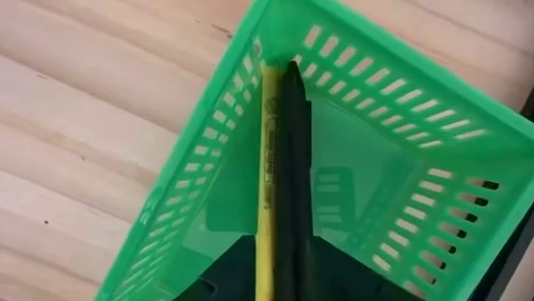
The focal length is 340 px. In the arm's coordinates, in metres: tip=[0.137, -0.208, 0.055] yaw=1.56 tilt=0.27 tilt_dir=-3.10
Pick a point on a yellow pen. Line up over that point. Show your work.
Yellow pen: at (265, 188)
Spot straight below the gripper: (278, 231)
Error right in the picture: about -0.004 m
Error up in the picture: about 0.017 m
Picture right, in the arm's axes = (cos(yaw), sin(yaw)) = (cos(1.56), sin(1.56)) = (0.011, 1.000)
Picture up, in the arm's axes = (-sin(yaw), cos(yaw)) = (-1.000, 0.011)
Move = error right * picture right + error up * picture up = -0.004 * (0.011, 1.000) + 0.017 * (-1.000, 0.011) = (-0.017, -0.004) m
Goal = tip + move = (0.137, -0.208) + (-0.017, -0.004) = (0.120, -0.212) m
Length of the move = sqrt((-0.017)^2 + (-0.004)^2) = 0.017 m
Lined up before the move (within 0.02 m)? 0.017 < 0.02, so yes
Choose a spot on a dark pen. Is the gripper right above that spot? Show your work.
Dark pen: at (294, 188)
Spot straight below the gripper: (278, 231)
Error right in the picture: about 0.007 m
Error up in the picture: about 0.017 m
Picture right, in the arm's axes = (cos(yaw), sin(yaw)) = (cos(1.56), sin(1.56)) = (0.011, 1.000)
Picture up, in the arm's axes = (-sin(yaw), cos(yaw)) = (-1.000, 0.011)
Move = error right * picture right + error up * picture up = 0.007 * (0.011, 1.000) + 0.017 * (-1.000, 0.011) = (-0.017, 0.007) m
Goal = tip + move = (0.137, -0.208) + (-0.017, 0.007) = (0.120, -0.201) m
Length of the move = sqrt((-0.017)^2 + 0.007^2) = 0.018 m
Lined up (within 0.02 m)? 0.018 < 0.02, so yes
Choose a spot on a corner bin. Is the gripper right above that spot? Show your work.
Corner bin: at (507, 135)
Spot straight below the gripper: (278, 231)
Error right in the picture: about 0.080 m
Error up in the picture: about 0.037 m
Picture right, in the arm's axes = (cos(yaw), sin(yaw)) = (cos(1.56), sin(1.56)) = (0.011, 1.000)
Picture up, in the arm's axes = (-sin(yaw), cos(yaw)) = (-1.000, 0.011)
Move = error right * picture right + error up * picture up = 0.080 * (0.011, 1.000) + 0.037 * (-1.000, 0.011) = (-0.036, 0.080) m
Goal = tip + move = (0.137, -0.208) + (-0.036, 0.080) = (0.101, -0.128) m
Length of the move = sqrt((-0.036)^2 + 0.080^2) = 0.088 m
Lined up (within 0.02 m)? 0.088 >= 0.02, so no
